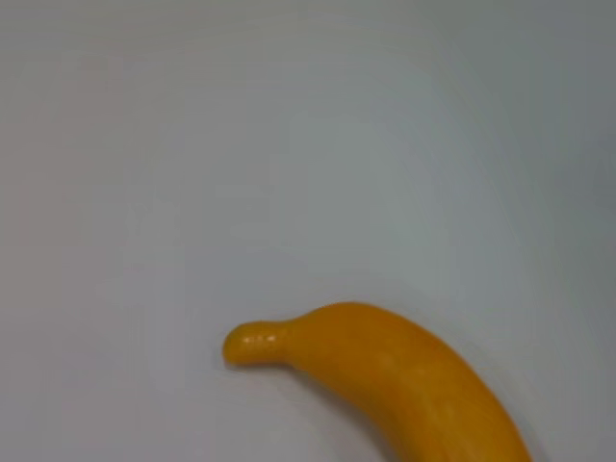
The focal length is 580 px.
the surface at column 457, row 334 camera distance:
9.3 inches.
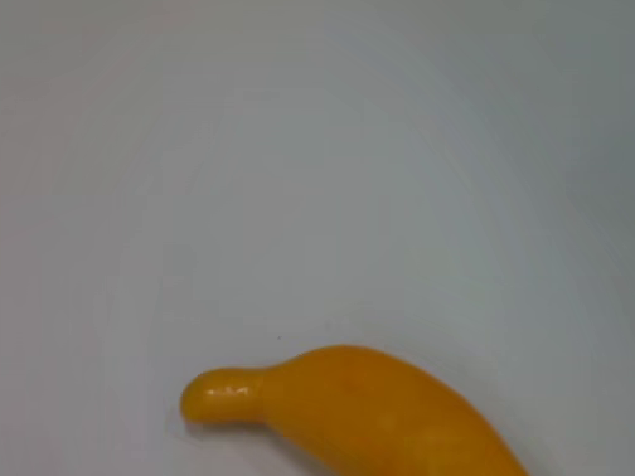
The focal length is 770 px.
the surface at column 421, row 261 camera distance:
10.5 inches.
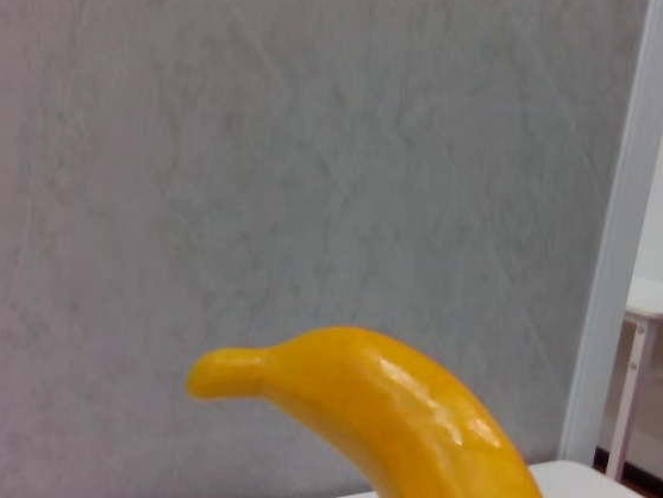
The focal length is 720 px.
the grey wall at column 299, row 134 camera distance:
23.6 inches.
